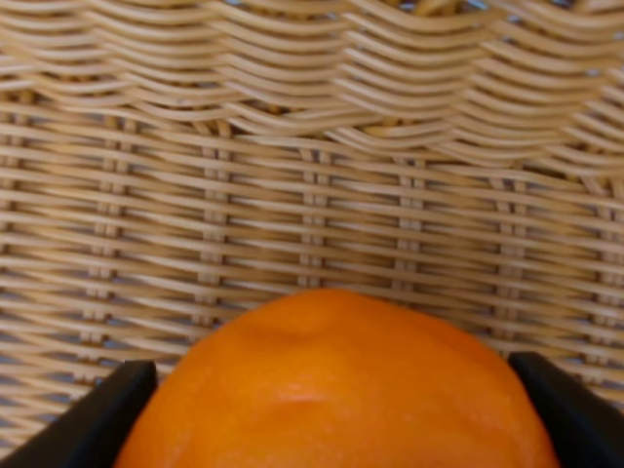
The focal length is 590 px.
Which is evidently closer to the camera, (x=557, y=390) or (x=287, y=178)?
(x=557, y=390)

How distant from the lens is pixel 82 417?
10.3cm

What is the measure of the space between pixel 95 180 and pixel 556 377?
13.1 centimetres

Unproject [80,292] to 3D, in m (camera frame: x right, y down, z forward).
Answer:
(-0.067, 0.016, 0.173)

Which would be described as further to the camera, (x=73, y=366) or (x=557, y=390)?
(x=73, y=366)

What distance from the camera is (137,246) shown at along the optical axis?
172 mm

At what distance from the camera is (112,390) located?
0.114 metres

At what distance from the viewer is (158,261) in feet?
0.568

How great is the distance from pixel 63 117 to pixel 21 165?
0.018m

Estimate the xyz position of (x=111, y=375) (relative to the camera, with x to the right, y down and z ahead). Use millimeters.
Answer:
(-40, 28, 119)

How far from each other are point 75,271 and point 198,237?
37mm

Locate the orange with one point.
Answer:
[331,391]

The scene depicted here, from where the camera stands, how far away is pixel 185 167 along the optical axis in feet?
0.563

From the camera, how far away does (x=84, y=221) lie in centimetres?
17.1

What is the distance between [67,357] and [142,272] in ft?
0.111

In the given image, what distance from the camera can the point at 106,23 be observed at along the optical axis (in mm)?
153

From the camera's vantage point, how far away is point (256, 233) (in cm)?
17.3
